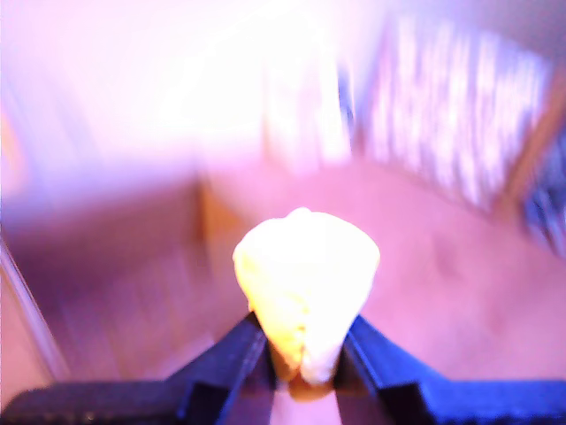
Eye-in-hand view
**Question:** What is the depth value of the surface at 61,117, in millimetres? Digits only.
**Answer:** 486

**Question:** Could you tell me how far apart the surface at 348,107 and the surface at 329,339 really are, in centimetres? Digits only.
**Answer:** 66

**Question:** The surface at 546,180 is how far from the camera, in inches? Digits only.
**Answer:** 24

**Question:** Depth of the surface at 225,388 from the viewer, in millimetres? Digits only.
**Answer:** 72

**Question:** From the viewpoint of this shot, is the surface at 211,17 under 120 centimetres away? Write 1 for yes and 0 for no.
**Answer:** 1

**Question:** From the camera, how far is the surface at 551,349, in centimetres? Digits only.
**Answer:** 46

